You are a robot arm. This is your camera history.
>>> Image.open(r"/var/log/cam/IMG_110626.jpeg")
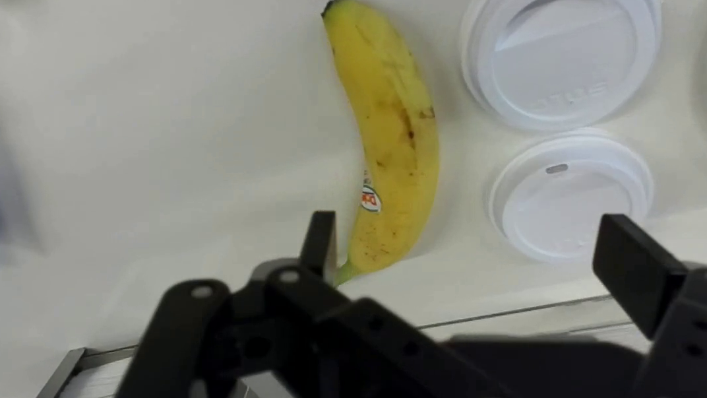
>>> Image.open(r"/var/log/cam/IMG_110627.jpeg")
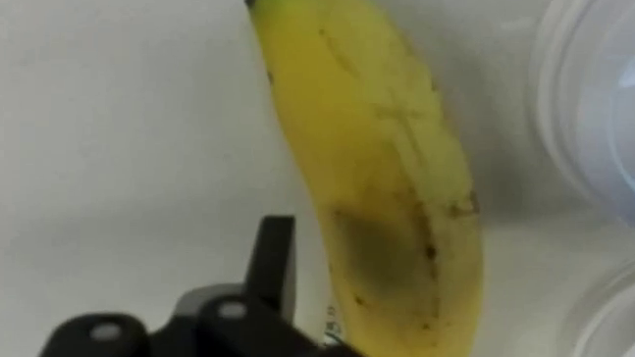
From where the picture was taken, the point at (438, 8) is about 0.16 m away.
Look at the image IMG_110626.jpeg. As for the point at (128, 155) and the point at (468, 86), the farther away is the point at (128, 155).
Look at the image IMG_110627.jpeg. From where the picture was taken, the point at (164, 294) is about 0.22 m away.
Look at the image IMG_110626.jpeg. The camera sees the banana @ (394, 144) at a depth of 0.24 m.
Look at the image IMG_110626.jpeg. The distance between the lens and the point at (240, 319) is 0.11 m.
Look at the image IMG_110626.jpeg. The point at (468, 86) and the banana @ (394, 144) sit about 0.05 m from each other.
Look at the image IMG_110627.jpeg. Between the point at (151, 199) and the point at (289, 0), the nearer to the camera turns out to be the point at (289, 0).
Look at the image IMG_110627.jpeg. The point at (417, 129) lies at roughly 0.16 m from the camera.
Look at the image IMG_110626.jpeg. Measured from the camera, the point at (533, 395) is 0.08 m away.
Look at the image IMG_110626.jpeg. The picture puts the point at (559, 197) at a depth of 0.26 m.
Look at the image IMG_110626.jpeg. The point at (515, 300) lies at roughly 0.33 m from the camera.
